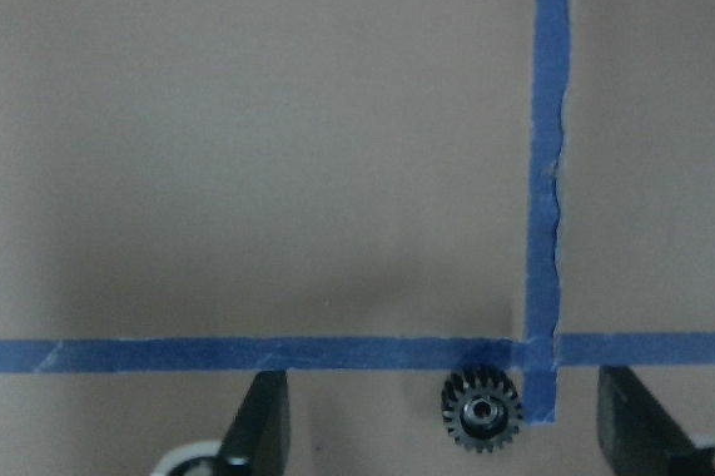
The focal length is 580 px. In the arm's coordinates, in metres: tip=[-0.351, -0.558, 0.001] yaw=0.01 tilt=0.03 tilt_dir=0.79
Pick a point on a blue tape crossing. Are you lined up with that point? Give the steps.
Blue tape crossing: pixel (541, 348)
Going straight down, the gripper lands at: (438, 377)
Gap right in the image ≈ 0.029 m
Gap up in the image ≈ 0.008 m
Image right, in the arm's axes = (cos(yaw), sin(yaw)) = (cos(0.01), sin(0.01)) = (1.000, 0.010)
Image up, in the arm's axes = (-sin(yaw), cos(yaw)) = (-0.010, 1.000)
Move = gap right * image right + gap up * image up = 0.029 * (1.000, 0.010) + 0.008 * (-0.010, 1.000) = (0.029, 0.008) m
Goal = tip + move = (-0.351, -0.558) + (0.029, 0.008) = (-0.322, -0.550) m
Length of the move = sqrt(0.029^2 + 0.008^2) = 0.030 m
Lined up (within 0.02 m)? 0.030 >= 0.02, so no
